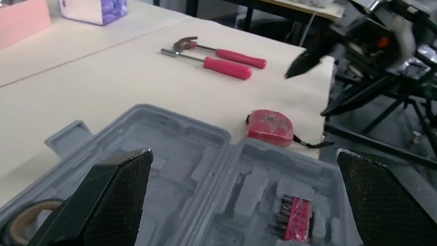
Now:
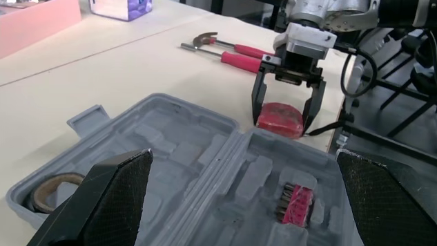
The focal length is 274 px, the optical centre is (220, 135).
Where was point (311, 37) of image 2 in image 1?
moved
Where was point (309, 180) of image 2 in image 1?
[306, 190]
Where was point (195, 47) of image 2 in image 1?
[176, 52]
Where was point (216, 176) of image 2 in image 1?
[212, 193]
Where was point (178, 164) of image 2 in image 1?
[170, 182]
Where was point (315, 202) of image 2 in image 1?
[315, 215]
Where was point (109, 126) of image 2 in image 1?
[92, 143]
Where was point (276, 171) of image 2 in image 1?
[272, 183]
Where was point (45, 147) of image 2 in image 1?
[19, 170]
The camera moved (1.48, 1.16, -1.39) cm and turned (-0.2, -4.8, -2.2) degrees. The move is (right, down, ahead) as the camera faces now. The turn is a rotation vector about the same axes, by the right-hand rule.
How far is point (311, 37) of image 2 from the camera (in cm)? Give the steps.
Match in image 1: it moved, so can't triangulate
Estimated depth ~ 28.8 cm
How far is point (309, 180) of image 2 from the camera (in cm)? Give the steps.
Match in image 1: (306, 190)
Lens distortion: small
Without the rotation = (306, 190) rotated by (0.2, 4.8, 2.2) degrees = (330, 194)
Disparity in x = 330 - 309 = 21 px
Pixels from centre = 330 - 220 = 110 px
Depth = (focal length * move right - pixels from centre * move ahead) / disparity = (274 * 1.48 - 110 * (-1.39)) / 21 = (405.52 - (-152.9)) / 21 = 558.42 / 21 = 26.6 cm
